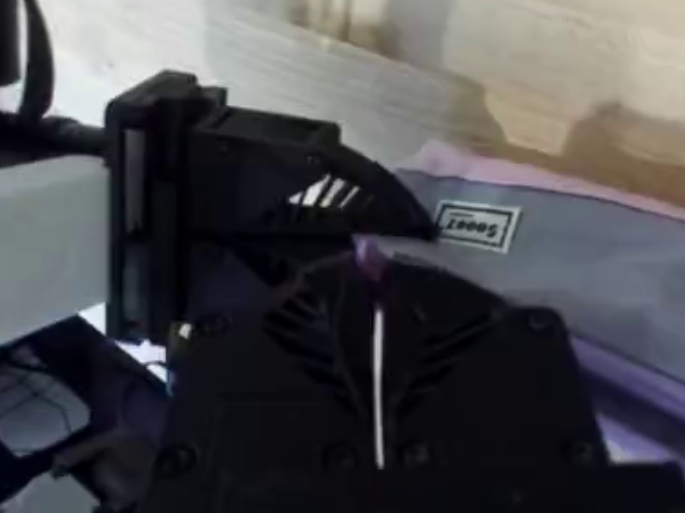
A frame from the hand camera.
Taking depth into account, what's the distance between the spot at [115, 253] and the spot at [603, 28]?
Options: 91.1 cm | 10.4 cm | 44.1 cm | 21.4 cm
21.4 cm

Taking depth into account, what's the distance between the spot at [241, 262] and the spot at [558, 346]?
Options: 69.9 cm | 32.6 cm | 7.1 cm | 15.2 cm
15.2 cm

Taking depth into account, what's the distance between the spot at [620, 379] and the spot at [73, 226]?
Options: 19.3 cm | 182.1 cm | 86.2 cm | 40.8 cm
19.3 cm

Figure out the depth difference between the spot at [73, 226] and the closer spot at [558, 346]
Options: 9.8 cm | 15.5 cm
9.8 cm

